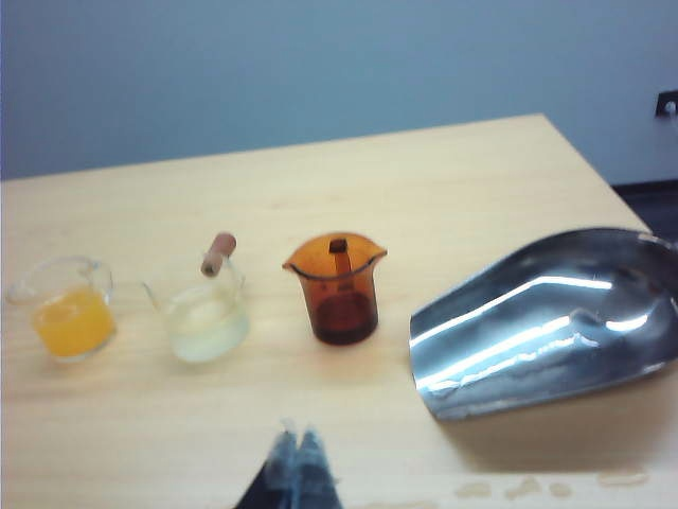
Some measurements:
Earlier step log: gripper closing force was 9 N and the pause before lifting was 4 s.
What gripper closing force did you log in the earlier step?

9 N

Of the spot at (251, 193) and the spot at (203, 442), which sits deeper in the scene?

The spot at (251, 193)

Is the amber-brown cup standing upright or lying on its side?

Standing upright

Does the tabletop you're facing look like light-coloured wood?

Yes, it does

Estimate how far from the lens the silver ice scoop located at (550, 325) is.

322 mm

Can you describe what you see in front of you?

A pale wooden table stands against a blue-grey wall. On it, from left to right, are a clear glass container of orange liquid, another with a pale liquid, an amber-brown spouted cup and a big shiny metal scoop. The tips of my gripper show at the bottom of the view.

